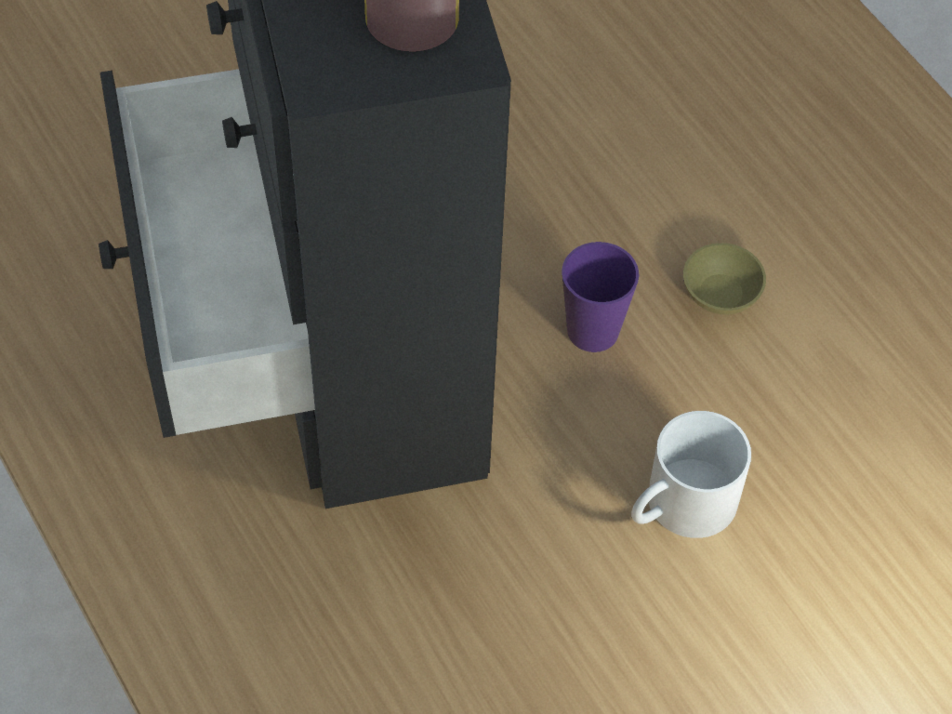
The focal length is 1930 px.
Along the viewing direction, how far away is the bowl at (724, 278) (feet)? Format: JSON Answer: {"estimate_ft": 6.8}
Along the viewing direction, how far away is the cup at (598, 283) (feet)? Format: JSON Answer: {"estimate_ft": 6.6}
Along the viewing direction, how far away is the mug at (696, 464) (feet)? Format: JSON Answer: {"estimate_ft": 6.4}
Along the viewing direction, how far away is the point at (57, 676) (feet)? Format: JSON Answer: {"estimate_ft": 8.7}
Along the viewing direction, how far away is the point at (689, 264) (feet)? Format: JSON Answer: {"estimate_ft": 6.7}
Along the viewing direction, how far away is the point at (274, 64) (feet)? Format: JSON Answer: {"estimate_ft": 4.8}
